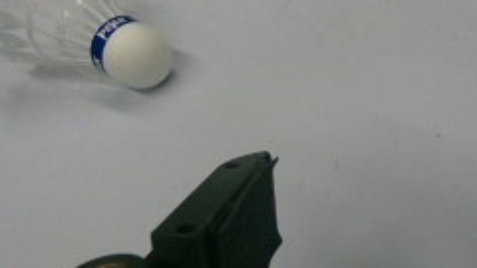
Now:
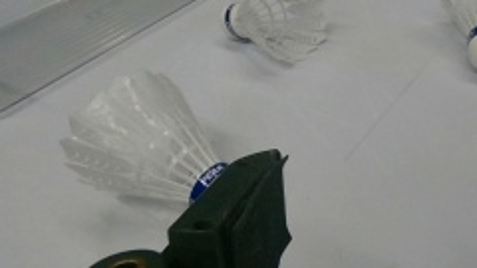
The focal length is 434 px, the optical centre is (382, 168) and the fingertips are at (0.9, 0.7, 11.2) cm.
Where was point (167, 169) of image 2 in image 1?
[61, 24]
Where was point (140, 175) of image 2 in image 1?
[31, 31]
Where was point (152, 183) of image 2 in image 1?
[46, 41]
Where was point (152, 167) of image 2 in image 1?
[42, 22]
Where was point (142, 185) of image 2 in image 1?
[36, 44]
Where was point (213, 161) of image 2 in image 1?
[114, 13]
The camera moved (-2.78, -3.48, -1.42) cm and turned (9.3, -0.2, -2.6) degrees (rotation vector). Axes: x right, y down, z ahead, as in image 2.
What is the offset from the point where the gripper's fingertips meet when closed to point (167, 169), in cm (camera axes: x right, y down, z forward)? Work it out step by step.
Match in image 1: (61, 24)
Lens distortion: small
With the camera's turn undone = (61, 24) rotated by (-9.3, 0.2, 2.6) degrees = (82, 86)
Parallax in x = 82 - 167 = -85 px
Pixels from centre = 82 - 382 = -300 px
Depth = (focal length * move right - pixels from centre * move ahead) / parallax = (434 * (-2.78) - (-300) * (-1.42)) / (-85) = (-1206.52 - 426) / (-85) = -1632.52 / (-85) = 19.2 cm
Right of the camera = (x - centre x) * depth / focal length = (167 - 382) * 19.2 / 434 = -9.5 cm
Down from the camera = (y - centre y) * depth / focal length = (169 - 168) * 19.2 / 434 = 0.0 cm
Offset = (right, down, depth) - fingertips = (-9.5, 0.0, 19.2) - (0.9, 0.7, 11.2) = (-10.4, -0.7, 8.0) cm
Would closing now pinch that exact spot? no
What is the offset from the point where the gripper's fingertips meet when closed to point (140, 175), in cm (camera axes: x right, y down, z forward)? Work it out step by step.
Match in image 1: (31, 31)
Lens distortion: small
With the camera's turn undone = (31, 31) rotated by (-9.3, 0.2, 2.6) degrees = (52, 91)
Parallax in x = 52 - 140 = -88 px
Pixels from centre = 52 - 382 = -330 px
Depth = (focal length * move right - pixels from centre * move ahead) / parallax = (434 * (-2.78) - (-330) * (-1.42)) / (-88) = (-1206.52 - 468.6) / (-88) = -1675.12 / (-88) = 19.0 cm
Right of the camera = (x - centre x) * depth / focal length = (140 - 382) * 19.0 / 434 = -10.6 cm
Down from the camera = (y - centre y) * depth / focal length = (175 - 168) * 19.0 / 434 = 0.3 cm
Offset = (right, down, depth) - fingertips = (-10.6, 0.3, 19.0) - (0.9, 0.7, 11.2) = (-11.5, -0.4, 7.8) cm
Would closing now pinch that exact spot? no
